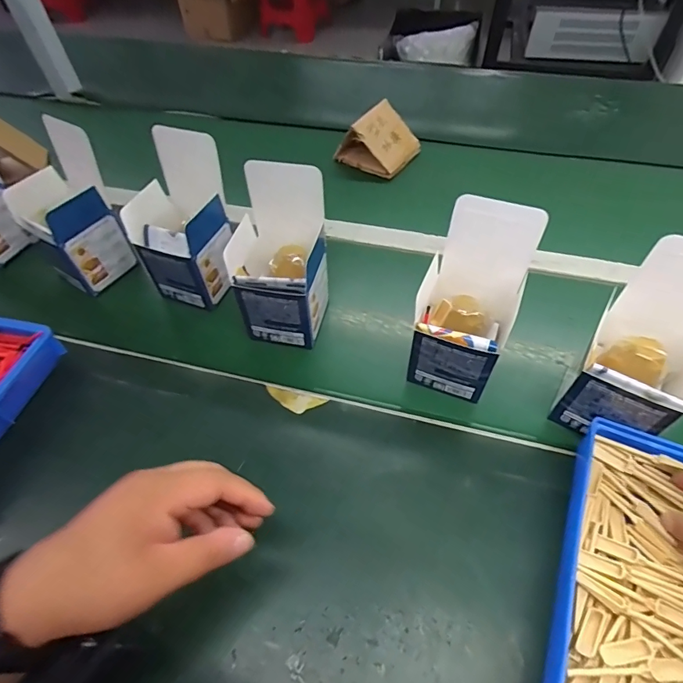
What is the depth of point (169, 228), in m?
0.467
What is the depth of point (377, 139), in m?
0.674
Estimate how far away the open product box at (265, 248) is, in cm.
46.6
